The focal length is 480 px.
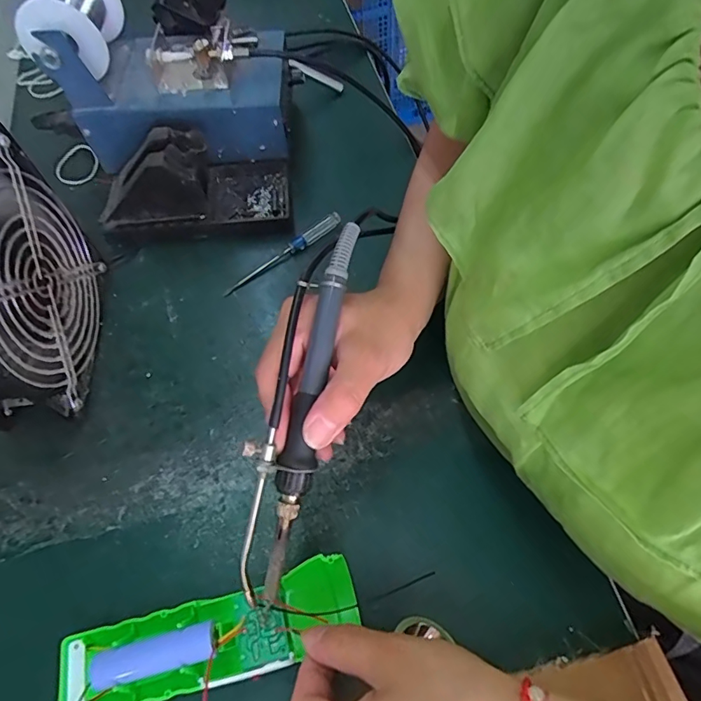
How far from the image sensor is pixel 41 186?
33.6 cm

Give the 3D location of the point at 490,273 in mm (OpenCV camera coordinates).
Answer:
(72, -40, 250)

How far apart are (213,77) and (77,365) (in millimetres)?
277

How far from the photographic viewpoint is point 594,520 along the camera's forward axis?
23.2 centimetres

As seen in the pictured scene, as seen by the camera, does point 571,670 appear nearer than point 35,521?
Yes

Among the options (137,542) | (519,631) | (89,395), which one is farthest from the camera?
(89,395)

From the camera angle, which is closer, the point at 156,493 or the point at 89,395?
the point at 156,493

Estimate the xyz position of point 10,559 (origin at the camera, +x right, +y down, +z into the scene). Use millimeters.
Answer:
(-220, 135, 313)

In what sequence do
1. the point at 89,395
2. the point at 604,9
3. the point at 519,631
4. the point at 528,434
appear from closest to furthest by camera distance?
1. the point at 604,9
2. the point at 528,434
3. the point at 519,631
4. the point at 89,395

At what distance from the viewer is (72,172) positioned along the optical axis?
486 millimetres

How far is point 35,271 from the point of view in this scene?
1.041ft

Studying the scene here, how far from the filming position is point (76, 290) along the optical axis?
36.3 centimetres

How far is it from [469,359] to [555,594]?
0.497ft

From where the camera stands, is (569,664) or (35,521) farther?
(35,521)

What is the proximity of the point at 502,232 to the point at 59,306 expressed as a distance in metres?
0.298

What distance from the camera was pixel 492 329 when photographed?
256 millimetres

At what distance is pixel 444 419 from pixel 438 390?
2.2cm

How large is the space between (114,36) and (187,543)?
46.5 centimetres

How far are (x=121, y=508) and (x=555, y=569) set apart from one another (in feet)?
0.924

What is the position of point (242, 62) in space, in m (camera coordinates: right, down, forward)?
(-0.096, -0.254, 0.427)

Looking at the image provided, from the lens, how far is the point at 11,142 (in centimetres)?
31.3

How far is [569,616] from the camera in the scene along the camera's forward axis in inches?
11.23

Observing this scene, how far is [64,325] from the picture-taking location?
343 millimetres
